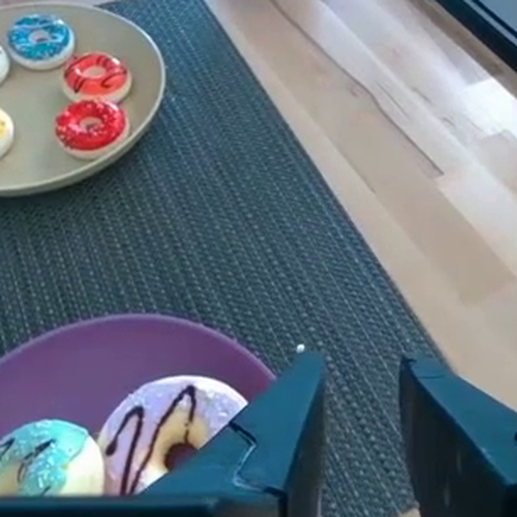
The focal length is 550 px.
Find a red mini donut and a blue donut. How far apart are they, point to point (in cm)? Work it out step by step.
Red mini donut: pixel (92, 122), depth ≈ 38.6 cm
Blue donut: pixel (39, 36), depth ≈ 42.7 cm
Gap in the image plane ≈ 10.0 cm
Depth gap = 42.7 − 38.6 = 4.1 cm
Total distance = √(gap in the image plane² + depth gap²) = √(10.0² + 4.1²) = 10.8 cm
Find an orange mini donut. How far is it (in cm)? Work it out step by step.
Pixel: (95, 73)
Edge pixels: (63, 75), (130, 78)
Apparent size = √((130 − 63)² + (78 − 75)²) = 67 px
True size ≈ 4.8 cm
Distance = focal length × true size ÷ apparent size = 550 × 4.8 ÷ 67 = 39.4 cm
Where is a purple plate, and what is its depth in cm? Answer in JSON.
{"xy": [65, 377], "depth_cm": 29.7}
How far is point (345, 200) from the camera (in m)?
0.39
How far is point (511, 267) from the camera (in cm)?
36.5
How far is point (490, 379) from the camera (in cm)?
32.4
